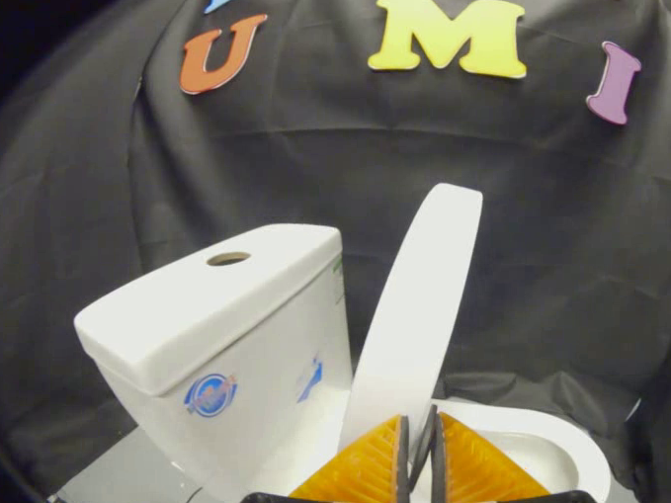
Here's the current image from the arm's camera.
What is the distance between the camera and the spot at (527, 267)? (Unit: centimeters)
77.5
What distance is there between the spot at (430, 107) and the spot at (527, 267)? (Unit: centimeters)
57.2
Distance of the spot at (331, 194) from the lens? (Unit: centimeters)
88.4
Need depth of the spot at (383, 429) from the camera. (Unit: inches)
4.3
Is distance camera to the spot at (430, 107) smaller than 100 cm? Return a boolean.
true
